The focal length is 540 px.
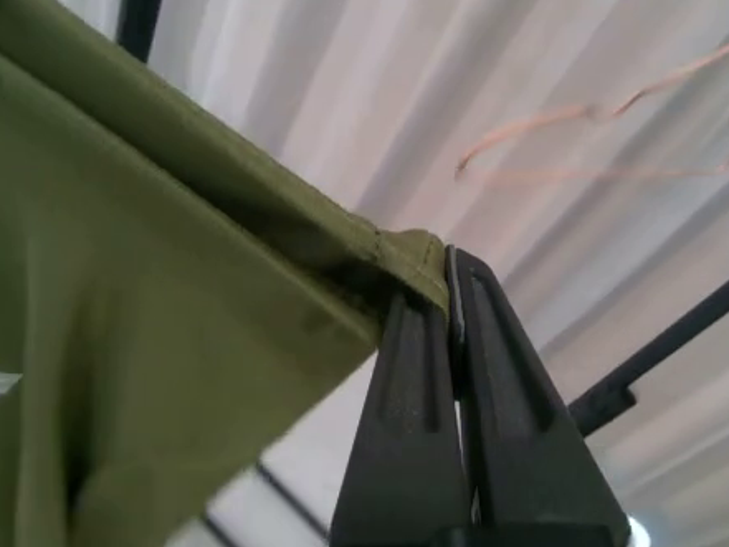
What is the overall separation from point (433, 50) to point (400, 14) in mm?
118

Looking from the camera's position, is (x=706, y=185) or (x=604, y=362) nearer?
(x=706, y=185)

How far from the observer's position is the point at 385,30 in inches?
49.46

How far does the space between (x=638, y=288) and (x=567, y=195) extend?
0.883 ft

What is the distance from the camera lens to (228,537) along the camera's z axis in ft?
3.129

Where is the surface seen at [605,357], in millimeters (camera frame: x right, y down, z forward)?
(592, 207, 1274)

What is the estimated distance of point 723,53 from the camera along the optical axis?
0.906 metres

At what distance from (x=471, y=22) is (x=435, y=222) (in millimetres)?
463

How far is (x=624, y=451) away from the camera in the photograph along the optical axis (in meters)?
1.339

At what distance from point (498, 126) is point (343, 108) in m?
0.421

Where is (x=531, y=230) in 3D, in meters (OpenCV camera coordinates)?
(0.393, -0.101, 1.239)

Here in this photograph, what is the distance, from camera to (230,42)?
149.6 cm

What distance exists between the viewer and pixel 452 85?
4.016 feet

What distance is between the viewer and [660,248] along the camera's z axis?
3.649 ft

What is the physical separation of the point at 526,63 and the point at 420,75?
0.801ft

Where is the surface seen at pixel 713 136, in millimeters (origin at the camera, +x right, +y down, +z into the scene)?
(657, -259, 967)

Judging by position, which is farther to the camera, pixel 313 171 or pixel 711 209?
pixel 313 171

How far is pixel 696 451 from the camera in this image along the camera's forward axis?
124.9cm

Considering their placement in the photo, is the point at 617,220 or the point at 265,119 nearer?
the point at 617,220

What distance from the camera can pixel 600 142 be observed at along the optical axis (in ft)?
3.553

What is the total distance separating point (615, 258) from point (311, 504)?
83.2 centimetres
